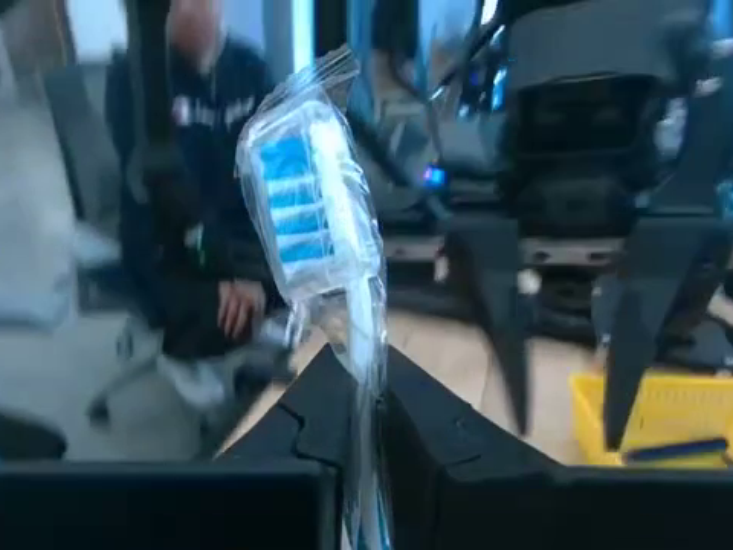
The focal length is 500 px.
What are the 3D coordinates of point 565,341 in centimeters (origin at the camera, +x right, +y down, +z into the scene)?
(21.3, 7.2, 55.8)

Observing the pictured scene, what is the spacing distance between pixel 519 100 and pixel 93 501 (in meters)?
0.192

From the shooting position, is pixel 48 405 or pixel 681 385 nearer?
pixel 681 385

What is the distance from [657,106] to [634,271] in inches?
2.29

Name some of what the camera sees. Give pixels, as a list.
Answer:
- seated person (197, 177)
- clear wrapper (310, 199)

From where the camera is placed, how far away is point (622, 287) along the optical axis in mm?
183

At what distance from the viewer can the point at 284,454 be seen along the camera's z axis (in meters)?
0.060

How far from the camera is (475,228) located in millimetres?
205

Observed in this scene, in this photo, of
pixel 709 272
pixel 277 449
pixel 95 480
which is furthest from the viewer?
pixel 709 272

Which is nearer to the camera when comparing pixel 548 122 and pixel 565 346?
pixel 548 122

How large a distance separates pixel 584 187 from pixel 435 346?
1.167ft

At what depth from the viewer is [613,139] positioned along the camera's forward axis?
0.194m

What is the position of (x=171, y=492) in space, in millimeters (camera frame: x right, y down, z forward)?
(-13, 15, 33)

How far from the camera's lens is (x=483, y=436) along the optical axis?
67 mm

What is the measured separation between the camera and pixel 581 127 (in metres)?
0.193

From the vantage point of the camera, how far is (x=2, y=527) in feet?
0.106

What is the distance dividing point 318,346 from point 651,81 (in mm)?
409

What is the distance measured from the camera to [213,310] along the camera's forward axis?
0.563 meters
